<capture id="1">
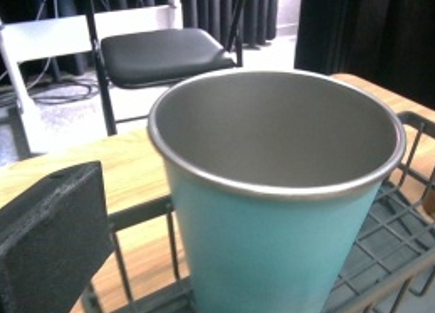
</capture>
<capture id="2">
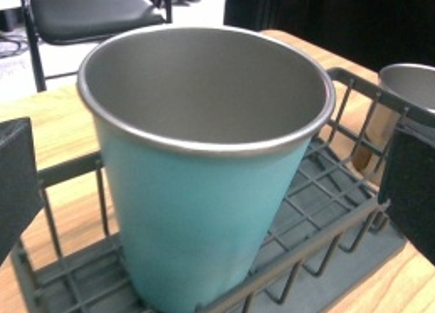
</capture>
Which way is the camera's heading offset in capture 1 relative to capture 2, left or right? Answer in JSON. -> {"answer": "left"}
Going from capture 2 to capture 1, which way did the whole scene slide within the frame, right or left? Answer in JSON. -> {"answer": "right"}
